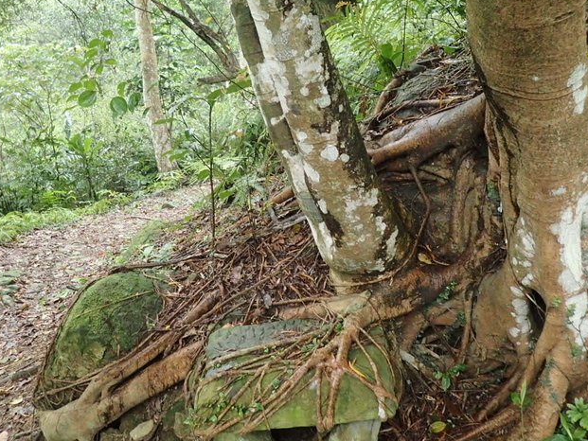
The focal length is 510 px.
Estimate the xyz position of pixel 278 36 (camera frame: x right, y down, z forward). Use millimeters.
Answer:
(-77, -918, 2500)

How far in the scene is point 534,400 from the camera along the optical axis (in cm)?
271

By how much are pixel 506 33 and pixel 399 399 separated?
6.78 ft

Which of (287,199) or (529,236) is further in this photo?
(287,199)

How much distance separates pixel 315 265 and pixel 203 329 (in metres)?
0.91

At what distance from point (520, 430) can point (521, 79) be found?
5.77 feet

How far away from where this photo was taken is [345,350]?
299 cm

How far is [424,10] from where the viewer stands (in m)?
5.10

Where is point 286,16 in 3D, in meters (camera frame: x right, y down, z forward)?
(-0.04, -1.00, 2.46)

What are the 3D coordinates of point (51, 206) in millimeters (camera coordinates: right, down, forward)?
(-5609, -325, 11603)

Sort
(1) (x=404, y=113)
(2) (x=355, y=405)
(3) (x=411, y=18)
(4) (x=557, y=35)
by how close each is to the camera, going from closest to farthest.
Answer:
(4) (x=557, y=35), (2) (x=355, y=405), (1) (x=404, y=113), (3) (x=411, y=18)

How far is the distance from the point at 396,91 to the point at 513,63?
94.2 inches

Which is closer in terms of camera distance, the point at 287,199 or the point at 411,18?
the point at 287,199

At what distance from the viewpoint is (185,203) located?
9703 mm

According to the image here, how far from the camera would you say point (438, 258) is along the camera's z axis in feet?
10.9

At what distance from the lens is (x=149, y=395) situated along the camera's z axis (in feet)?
11.8

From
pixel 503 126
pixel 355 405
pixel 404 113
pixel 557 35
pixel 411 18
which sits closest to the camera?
pixel 557 35

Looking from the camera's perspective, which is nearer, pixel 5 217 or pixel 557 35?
pixel 557 35

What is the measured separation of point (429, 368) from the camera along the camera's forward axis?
10.6 ft

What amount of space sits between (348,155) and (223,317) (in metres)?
1.58

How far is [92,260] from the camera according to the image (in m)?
7.94

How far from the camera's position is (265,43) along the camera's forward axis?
8.37 ft

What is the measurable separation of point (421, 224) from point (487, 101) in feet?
3.71
